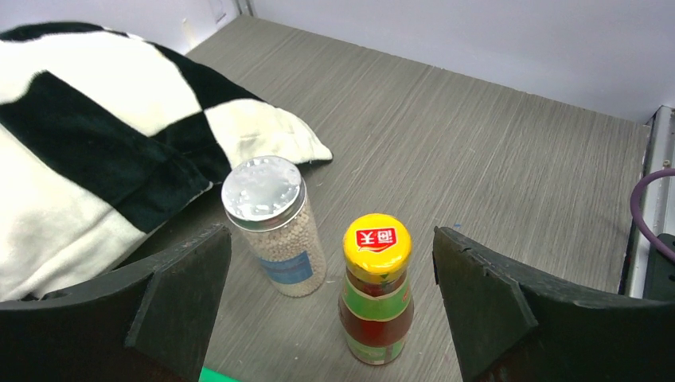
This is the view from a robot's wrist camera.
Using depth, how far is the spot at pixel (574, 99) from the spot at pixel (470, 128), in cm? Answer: 16.3 cm or so.
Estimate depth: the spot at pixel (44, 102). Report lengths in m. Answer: Its depth is about 0.265 m.
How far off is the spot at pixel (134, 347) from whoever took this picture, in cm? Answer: About 7.8 cm.
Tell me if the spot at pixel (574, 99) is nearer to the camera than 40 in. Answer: Yes.
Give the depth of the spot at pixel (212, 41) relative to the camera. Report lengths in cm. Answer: I'd say 63.6 cm.
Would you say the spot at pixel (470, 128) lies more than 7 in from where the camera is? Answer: Yes.
